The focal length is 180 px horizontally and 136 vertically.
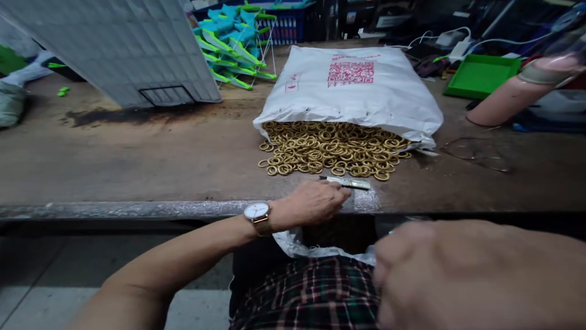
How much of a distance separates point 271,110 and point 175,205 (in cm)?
35.7

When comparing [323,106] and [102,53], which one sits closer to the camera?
[323,106]

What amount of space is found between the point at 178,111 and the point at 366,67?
2.171 feet

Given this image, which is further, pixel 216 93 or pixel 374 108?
pixel 216 93

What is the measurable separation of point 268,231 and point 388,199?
27.1cm

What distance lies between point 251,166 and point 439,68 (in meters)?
0.805

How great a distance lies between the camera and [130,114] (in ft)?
2.052

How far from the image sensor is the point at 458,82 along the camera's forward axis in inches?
22.66

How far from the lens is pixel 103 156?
1.595 feet

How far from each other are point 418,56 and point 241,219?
1038mm

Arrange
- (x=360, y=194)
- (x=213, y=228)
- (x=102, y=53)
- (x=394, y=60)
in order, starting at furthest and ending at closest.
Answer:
(x=394, y=60) → (x=102, y=53) → (x=360, y=194) → (x=213, y=228)

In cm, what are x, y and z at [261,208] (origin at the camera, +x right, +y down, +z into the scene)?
(-4.1, 7.4, 22.6)

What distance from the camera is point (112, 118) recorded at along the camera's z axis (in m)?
0.620

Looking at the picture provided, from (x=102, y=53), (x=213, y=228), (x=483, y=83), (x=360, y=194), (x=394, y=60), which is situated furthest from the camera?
(x=394, y=60)

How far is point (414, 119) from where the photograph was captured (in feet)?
1.400

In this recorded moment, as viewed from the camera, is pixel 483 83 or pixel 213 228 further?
pixel 483 83

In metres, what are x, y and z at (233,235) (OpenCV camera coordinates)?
(-0.070, 0.110, 0.206)

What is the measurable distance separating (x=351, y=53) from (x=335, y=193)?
3.045ft

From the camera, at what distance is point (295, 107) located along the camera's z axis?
40.3cm

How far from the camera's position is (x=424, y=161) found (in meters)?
0.421

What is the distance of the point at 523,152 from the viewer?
1.427 ft

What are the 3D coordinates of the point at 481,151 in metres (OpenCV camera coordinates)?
(0.446, -0.043, 0.433)

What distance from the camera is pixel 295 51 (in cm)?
83.1
